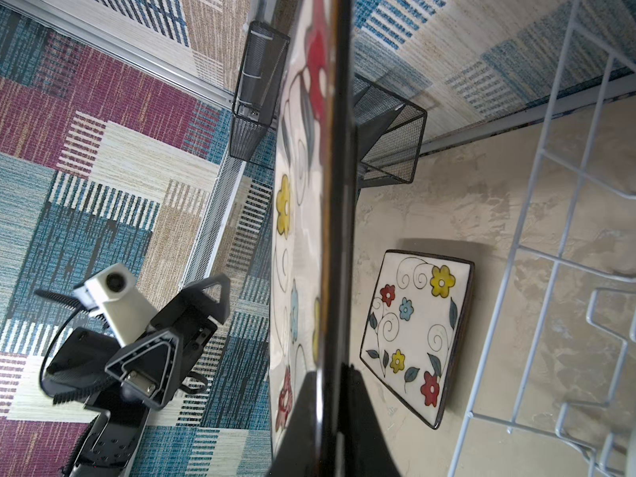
Query: Estimate depth: point (361,437). I need it in cm. Just the number.
Result: 6.5
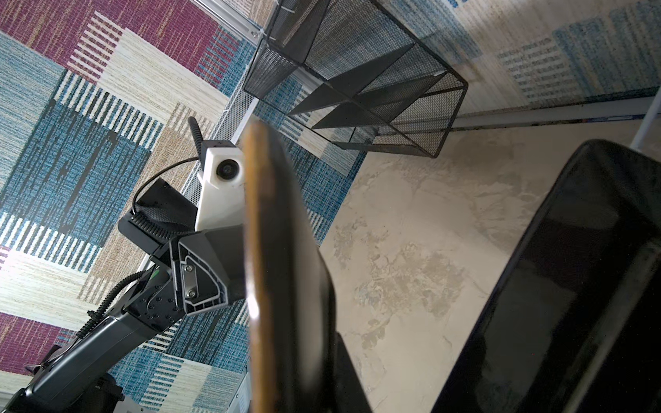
Query: Estimate depth: point (48,277). I need it in cm. Just the number.
Result: 58.8
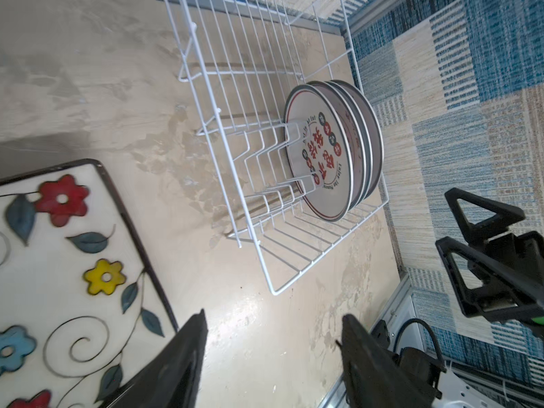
Query: Estimate depth: point (71,311). I need it in cm. Just the number.
Result: 21.9
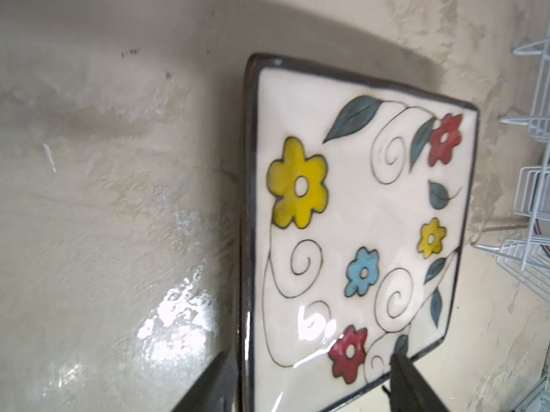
Query: Estimate depth: point (503,294). I need it in cm. Just the number.
Result: 41.6
